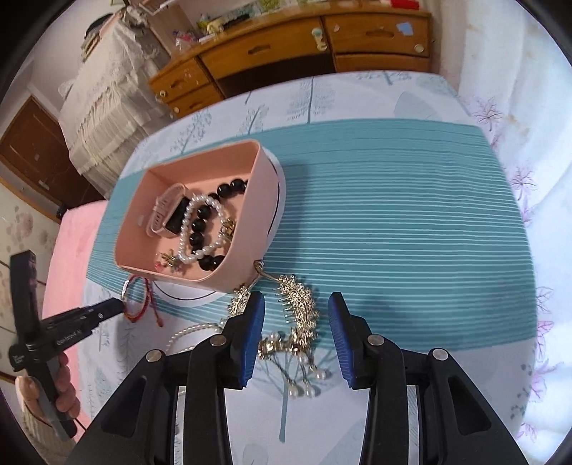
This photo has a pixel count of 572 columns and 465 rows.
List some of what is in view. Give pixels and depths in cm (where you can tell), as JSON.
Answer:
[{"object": "gold comb", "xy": [300, 308], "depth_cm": 15.3}, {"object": "pearl strand", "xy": [192, 329]}, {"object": "gold hook", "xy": [259, 268], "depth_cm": 16.8}]

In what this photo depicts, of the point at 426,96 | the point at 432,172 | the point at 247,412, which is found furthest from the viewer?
the point at 426,96

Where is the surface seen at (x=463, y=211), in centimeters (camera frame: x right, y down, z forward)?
(14.1, -2.9, 14.3)

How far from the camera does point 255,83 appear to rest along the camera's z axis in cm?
69.5

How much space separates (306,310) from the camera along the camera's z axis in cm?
15.0

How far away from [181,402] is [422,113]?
0.408m

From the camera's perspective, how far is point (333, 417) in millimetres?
119

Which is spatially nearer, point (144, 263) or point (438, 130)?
point (438, 130)

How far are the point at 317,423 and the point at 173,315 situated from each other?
6.55 inches

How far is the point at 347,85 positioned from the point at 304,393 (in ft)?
1.182

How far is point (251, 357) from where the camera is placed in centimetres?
7.8

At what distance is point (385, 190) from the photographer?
172 millimetres

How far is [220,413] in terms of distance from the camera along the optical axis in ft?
0.146

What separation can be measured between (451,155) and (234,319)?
0.231 metres

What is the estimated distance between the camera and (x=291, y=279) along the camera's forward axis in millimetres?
160

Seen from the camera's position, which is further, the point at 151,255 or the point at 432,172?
the point at 151,255

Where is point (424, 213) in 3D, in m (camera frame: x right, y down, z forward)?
(0.104, -0.027, 0.154)

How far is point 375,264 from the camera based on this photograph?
0.502 feet
